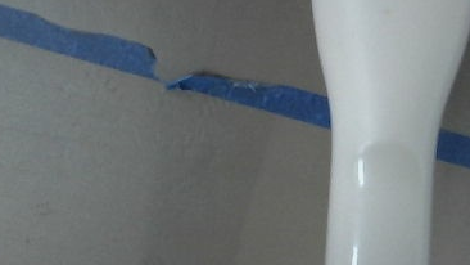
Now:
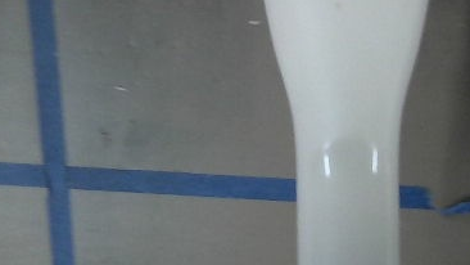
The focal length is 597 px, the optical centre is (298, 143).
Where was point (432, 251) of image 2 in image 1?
[149, 136]
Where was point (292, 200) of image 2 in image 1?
out of view
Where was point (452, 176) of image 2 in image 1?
[184, 39]
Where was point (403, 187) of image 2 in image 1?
[120, 40]
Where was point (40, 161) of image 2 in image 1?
out of view
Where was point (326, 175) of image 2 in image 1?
moved
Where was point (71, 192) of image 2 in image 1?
out of view
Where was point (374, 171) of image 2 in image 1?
moved
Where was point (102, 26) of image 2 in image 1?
out of view
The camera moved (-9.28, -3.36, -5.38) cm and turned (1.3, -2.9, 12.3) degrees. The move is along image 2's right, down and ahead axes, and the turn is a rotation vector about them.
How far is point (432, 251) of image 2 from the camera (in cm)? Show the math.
Match in image 1: (149, 136)
Lens distortion: small
Corrected for the turn = (149, 136) rotated by (-1.3, 2.9, -12.3) degrees = (184, 178)
Disparity in x = 184 - 432 = -248 px
Pixels from centre = 184 - 298 = -114 px
Depth = (focal length × move right - pixels from centre × move ahead) / disparity = (597 × (-9.28) - (-114) × (-5.38)) / (-248) = (-5540.16 - 613.32) / (-248) = -6153.48 / (-248) = 24.8 cm
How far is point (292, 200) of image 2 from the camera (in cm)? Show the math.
Match in image 1: out of view, so can't triangulate
Estimated depth ≈ 24.4 cm
